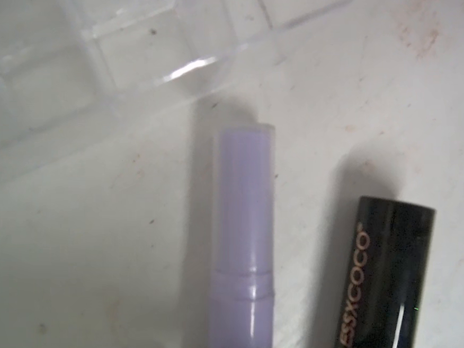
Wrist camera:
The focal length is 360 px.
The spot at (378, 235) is 16 mm above the table.
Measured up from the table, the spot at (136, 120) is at 0 mm.
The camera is 101 mm above the table.
